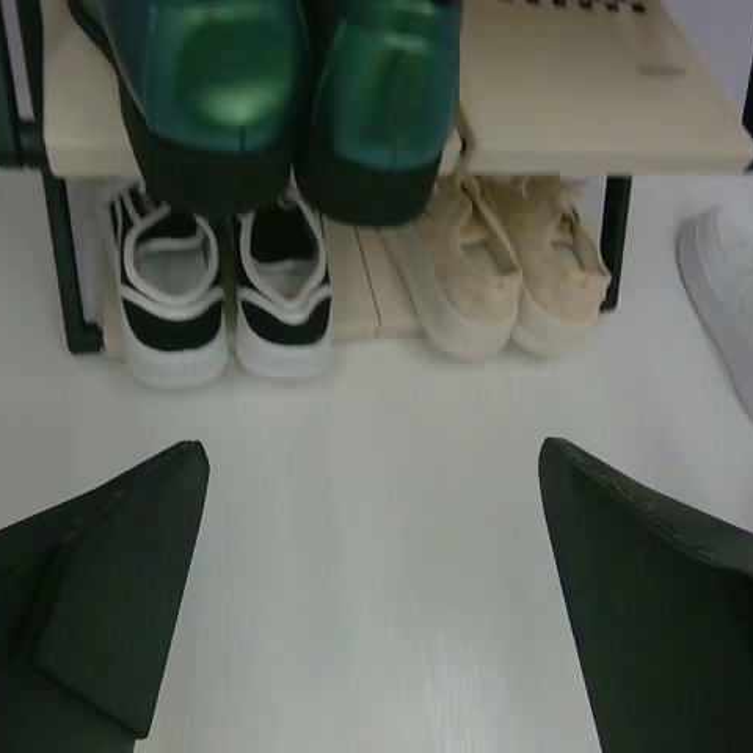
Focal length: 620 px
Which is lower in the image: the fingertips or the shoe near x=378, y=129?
The fingertips.
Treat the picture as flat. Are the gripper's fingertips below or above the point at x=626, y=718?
Above.
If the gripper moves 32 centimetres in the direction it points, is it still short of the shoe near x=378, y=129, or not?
No.
